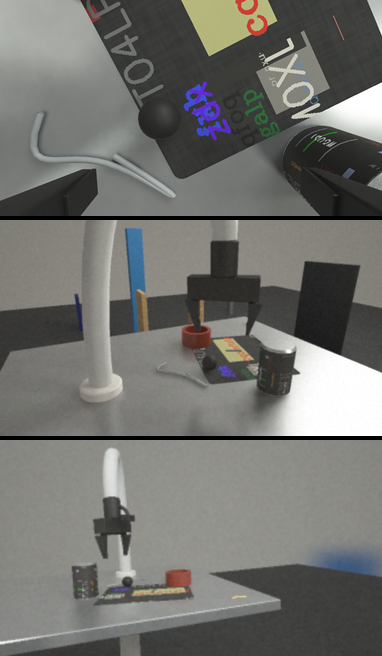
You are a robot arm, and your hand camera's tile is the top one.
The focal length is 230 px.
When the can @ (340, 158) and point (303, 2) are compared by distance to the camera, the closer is the can @ (340, 158).
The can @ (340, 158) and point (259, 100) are 8.9 centimetres apart.
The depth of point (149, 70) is 23.0 centimetres.
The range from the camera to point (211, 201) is 24.7 centimetres.
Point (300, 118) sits 23.6 centimetres from the camera.
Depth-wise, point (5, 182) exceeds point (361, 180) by 10.6 centimetres.
